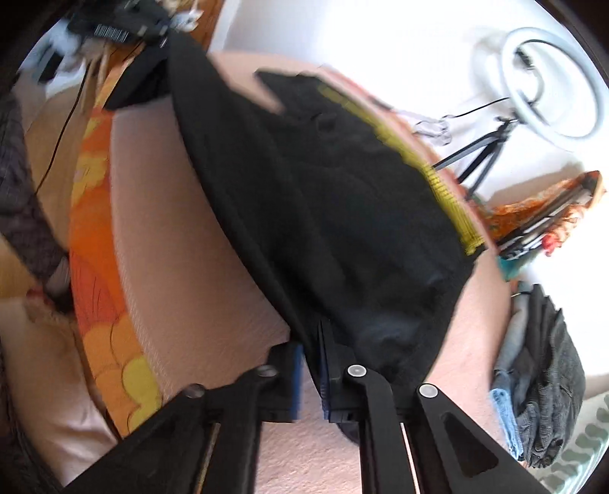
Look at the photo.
- camera-to-pants at pixel (342,198) minus camera-to-point at (395,334)? Measure in cm.
- That's about 3.8 cm.
- depth from camera for the point at (125,341)
Measure in cm.
- Its depth is about 9.9 cm.
- How far is the point at (388,169) from me, looking through this camera? Measure in cm.
- 27.0 cm or so.
